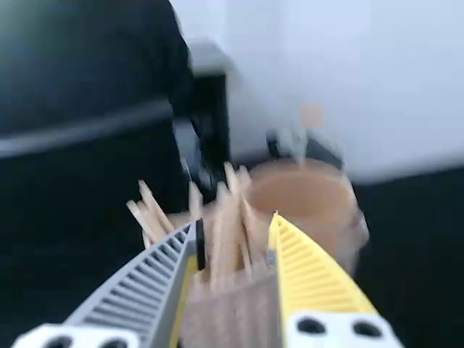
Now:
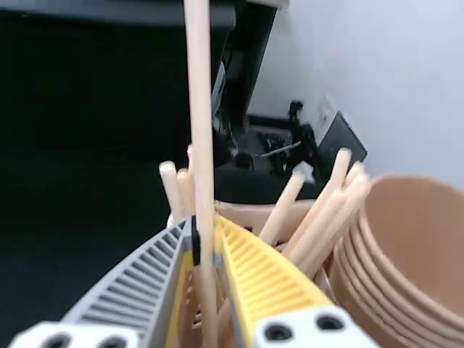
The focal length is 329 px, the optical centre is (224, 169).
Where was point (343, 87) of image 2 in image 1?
[302, 106]
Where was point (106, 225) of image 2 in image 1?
hidden
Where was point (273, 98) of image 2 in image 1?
[249, 136]
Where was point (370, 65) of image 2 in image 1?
[314, 81]
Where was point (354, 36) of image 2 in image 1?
[293, 63]
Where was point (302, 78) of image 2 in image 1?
[267, 111]
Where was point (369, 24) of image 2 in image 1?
[300, 50]
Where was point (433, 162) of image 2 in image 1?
[396, 141]
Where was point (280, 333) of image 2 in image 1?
on the gripper
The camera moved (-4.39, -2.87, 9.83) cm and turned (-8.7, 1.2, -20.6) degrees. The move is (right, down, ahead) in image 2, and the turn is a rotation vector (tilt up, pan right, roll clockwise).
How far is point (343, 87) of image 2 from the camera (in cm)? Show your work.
In image 1: (302, 106)
Lens distortion: small
With the camera's turn undone = (302, 106) rotated by (8.7, -1.2, 20.6) degrees = (324, 86)
Disparity in x = 324 - 343 = -19 px
Pixels from centre = 324 - 224 = 100 px
Depth = (focal length * move right - pixels from centre * move ahead) / disparity = (329 * (-4.39) - 100 * 9.83) / (-19) = (-1444.31 - 983) / (-19) = -2427.31 / (-19) = 127.8 cm
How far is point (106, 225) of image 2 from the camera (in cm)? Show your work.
In image 1: hidden, so can't triangulate
Estimated depth ≈ 31.4 cm
